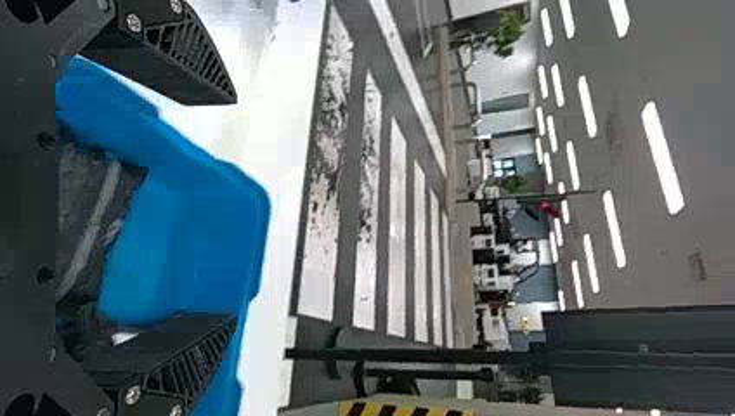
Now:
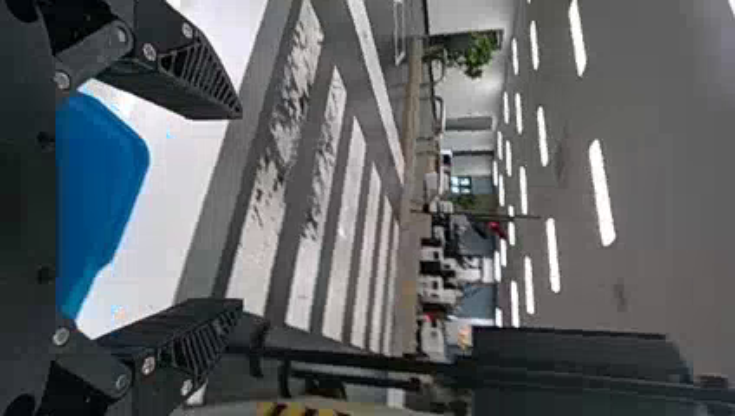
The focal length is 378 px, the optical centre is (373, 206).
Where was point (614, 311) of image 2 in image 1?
[692, 281]
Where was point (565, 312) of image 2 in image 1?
[636, 288]
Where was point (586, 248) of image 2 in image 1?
[652, 218]
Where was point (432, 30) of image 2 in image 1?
[455, 14]
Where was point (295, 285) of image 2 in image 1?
[357, 287]
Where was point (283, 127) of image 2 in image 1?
[328, 139]
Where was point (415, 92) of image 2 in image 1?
[446, 81]
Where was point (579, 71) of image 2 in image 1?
[620, 32]
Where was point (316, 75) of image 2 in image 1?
[351, 82]
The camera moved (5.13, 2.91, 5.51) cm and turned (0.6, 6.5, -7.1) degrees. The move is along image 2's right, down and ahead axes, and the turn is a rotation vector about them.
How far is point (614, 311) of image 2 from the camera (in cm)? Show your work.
Same point in image 1: (692, 281)
Lens distortion: small
With the camera's turn undone = (692, 281) rotated by (-0.6, -6.5, 7.1) degrees = (615, 312)
Shift in x = 615 - 614 = 1 px, too small to triangulate
Depth by eye: about 394.4 cm
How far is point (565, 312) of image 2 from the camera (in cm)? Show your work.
Same point in image 1: (636, 288)
Lens distortion: small
With the camera's turn undone = (636, 288) rotated by (-0.6, -6.5, 7.1) degrees = (566, 314)
Shift in y = 314 - 312 = 2 px, too small to triangulate
Depth by eye: about 567.8 cm
